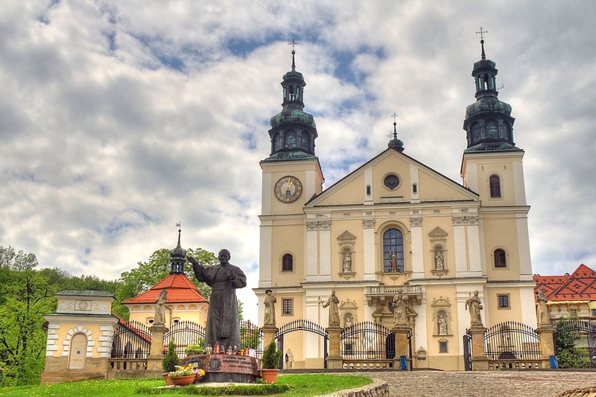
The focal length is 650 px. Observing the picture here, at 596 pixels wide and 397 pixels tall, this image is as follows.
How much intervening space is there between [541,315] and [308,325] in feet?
50.4

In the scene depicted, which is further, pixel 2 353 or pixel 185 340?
pixel 2 353

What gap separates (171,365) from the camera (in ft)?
50.5

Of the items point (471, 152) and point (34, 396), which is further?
point (471, 152)

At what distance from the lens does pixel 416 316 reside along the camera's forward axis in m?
38.4

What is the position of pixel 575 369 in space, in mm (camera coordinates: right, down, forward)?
(10003, 6176, 23594)

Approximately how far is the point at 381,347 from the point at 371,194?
1300 cm

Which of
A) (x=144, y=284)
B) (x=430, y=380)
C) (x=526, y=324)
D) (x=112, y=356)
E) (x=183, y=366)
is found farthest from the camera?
(x=144, y=284)

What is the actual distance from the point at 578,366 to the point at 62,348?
26.1 meters

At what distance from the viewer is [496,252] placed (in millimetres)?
40562

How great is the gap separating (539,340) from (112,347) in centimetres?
1705

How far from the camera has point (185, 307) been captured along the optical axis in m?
44.4

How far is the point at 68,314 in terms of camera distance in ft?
77.3

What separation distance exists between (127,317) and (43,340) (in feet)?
44.6

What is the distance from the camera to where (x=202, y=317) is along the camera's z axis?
148 feet

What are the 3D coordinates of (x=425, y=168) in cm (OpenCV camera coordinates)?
(811, -189, 4156)

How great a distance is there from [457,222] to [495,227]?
2.73 metres

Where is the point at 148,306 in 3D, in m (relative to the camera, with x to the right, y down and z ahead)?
(-10.35, 7.48, 45.34)

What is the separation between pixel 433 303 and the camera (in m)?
38.7

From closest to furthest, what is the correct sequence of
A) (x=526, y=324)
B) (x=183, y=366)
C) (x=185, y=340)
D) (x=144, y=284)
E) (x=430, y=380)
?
1. (x=183, y=366)
2. (x=430, y=380)
3. (x=185, y=340)
4. (x=526, y=324)
5. (x=144, y=284)

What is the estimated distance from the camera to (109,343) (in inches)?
941

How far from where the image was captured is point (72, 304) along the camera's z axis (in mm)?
23812
